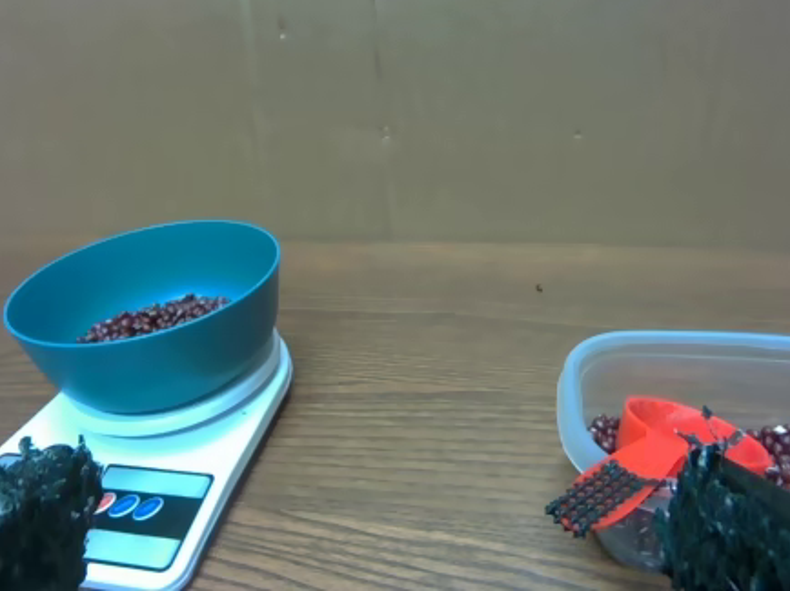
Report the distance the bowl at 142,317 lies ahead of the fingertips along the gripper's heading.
295 millimetres
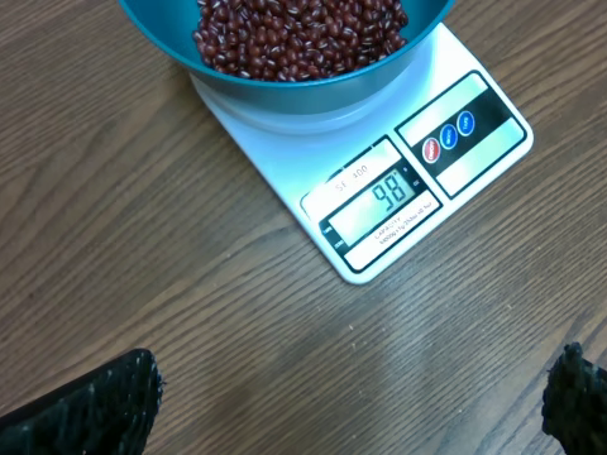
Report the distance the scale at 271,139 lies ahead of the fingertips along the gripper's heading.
174 millimetres
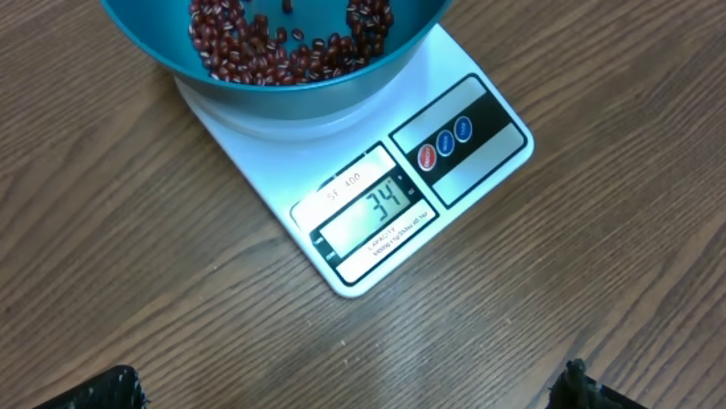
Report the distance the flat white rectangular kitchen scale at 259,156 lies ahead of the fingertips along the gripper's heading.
170 millimetres
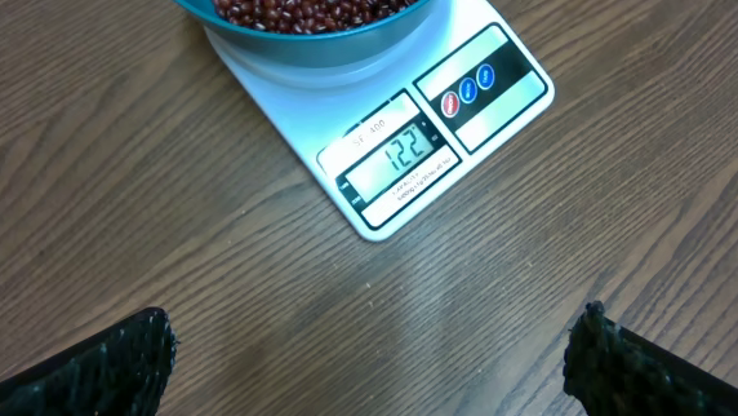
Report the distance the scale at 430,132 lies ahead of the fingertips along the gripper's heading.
166 millimetres
